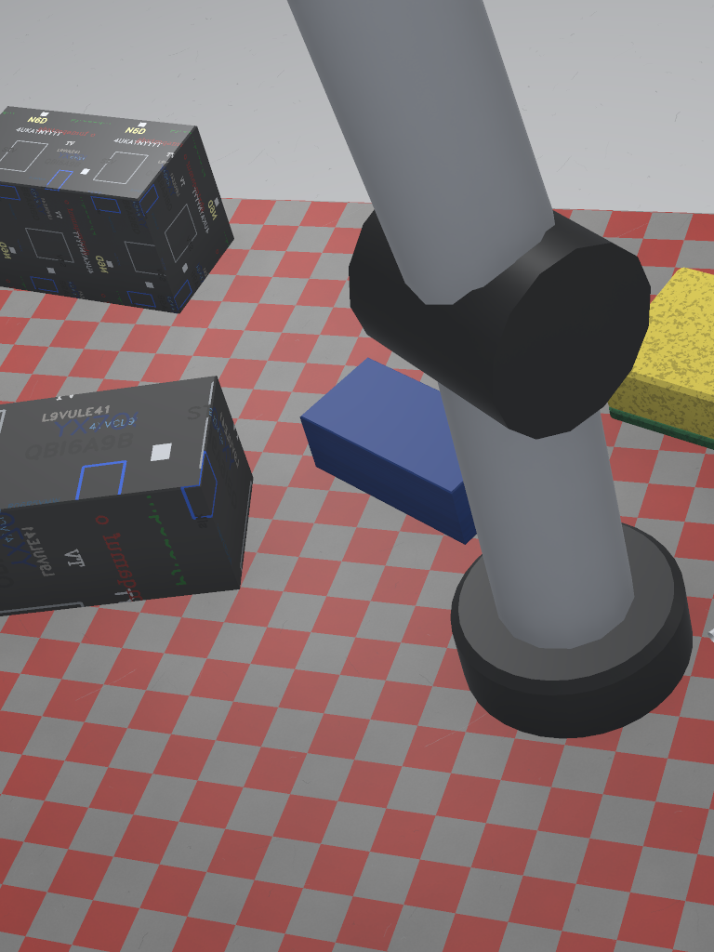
camera to the block @ (391, 446) distance pls
(Unit: centimeters) Format: JSON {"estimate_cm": 92.5}
Find the distance between the spot at pixel (58, 319) and the camera. (Unit: centimeters) Format: JSON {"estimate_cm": 109.9}
How much is the distance from the box @ (107, 208) to the block @ (391, 446) in centimeters? Format: JSON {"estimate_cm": 21.9}
Camera distance of the box @ (107, 208) in centimeters? Format: JSON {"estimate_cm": 104.3}
At what distance from the camera does the spot at pixel (148, 265) appear in centimeters? Format: JSON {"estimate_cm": 106.1}
depth of the spot at pixel (429, 469)
(Unit: centimeters) Format: JSON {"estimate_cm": 90.9}
